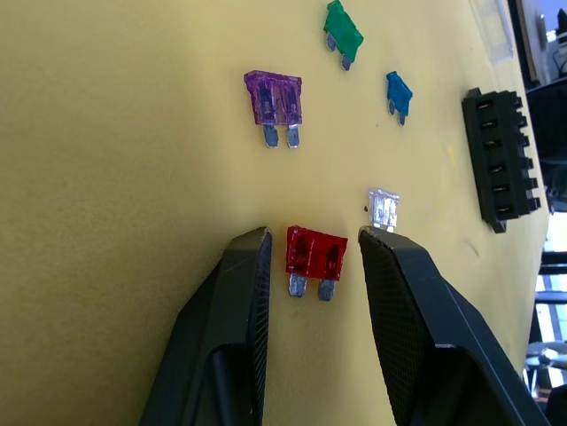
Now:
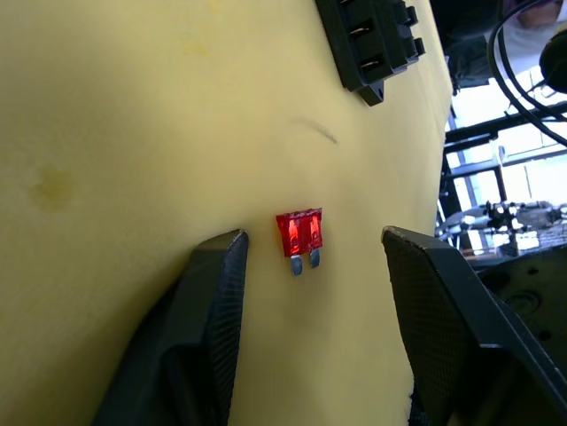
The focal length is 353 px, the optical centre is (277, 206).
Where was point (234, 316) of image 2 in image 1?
on the gripper
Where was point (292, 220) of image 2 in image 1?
moved
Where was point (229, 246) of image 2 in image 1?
on the gripper
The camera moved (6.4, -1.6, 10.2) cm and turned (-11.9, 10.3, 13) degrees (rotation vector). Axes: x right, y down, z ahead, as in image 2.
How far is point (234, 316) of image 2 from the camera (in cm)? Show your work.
In image 1: it moves with the camera, so can't triangulate
Depth ≈ 7.3 cm
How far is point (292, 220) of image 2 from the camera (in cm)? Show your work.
In image 1: it moved, so can't triangulate
Depth ≈ 10.5 cm
